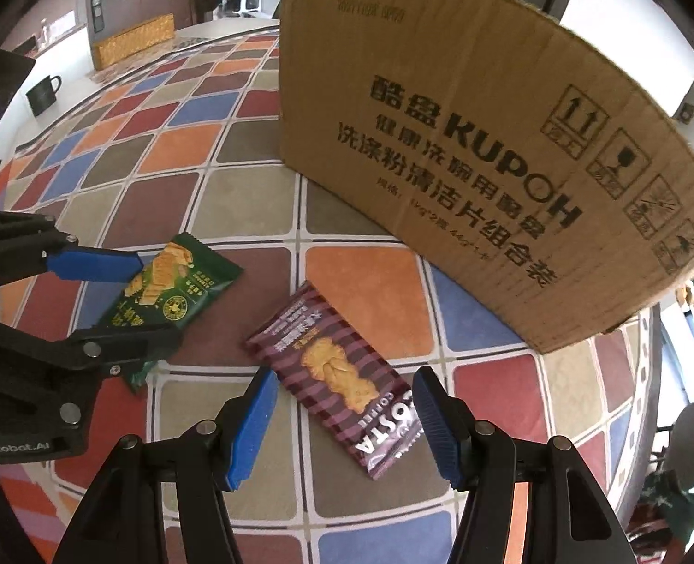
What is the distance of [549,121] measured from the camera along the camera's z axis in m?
0.07

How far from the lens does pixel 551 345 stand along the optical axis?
0.442 ft

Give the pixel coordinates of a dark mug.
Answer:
(44, 95)

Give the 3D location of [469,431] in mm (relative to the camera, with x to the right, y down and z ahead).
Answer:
(37, 44, 71)

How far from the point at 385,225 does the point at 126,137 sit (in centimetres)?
28.9

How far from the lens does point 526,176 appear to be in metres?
0.09

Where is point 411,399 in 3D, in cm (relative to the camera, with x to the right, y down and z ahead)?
(3.0, 5.5, 12.3)

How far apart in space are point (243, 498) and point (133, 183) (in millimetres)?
235

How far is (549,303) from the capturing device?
0.389ft

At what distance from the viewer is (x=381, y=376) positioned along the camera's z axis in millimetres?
125

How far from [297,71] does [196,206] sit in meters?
0.11

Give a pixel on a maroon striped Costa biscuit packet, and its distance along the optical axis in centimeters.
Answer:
(341,379), 12.2 centimeters

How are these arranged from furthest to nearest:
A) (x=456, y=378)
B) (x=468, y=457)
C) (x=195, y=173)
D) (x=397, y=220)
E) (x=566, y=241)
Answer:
(x=195, y=173) → (x=397, y=220) → (x=456, y=378) → (x=566, y=241) → (x=468, y=457)

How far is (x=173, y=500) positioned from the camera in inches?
3.39

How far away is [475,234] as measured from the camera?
128 millimetres

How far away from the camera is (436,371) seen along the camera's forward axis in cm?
13.9

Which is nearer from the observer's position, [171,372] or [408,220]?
[171,372]

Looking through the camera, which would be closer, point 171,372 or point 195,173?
point 171,372

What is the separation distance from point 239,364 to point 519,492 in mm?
174
